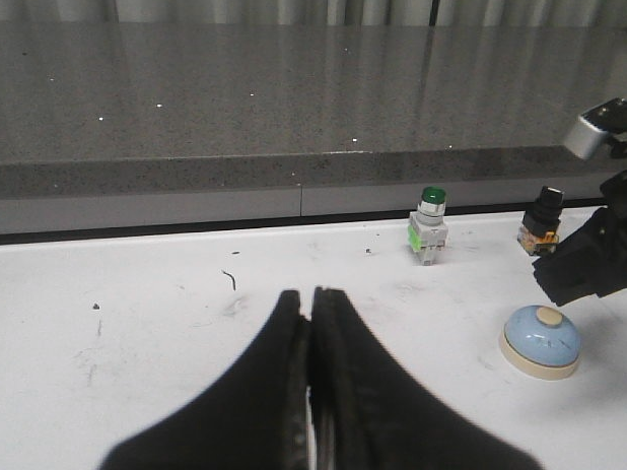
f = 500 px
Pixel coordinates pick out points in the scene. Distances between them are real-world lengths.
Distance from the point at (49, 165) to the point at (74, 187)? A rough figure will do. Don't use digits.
three centimetres
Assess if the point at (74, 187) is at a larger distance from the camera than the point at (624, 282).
yes
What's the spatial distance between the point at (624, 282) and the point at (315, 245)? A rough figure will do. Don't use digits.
twenty-nine centimetres
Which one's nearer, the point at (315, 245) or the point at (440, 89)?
the point at (315, 245)
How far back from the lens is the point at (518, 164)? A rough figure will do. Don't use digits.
fifty-seven centimetres
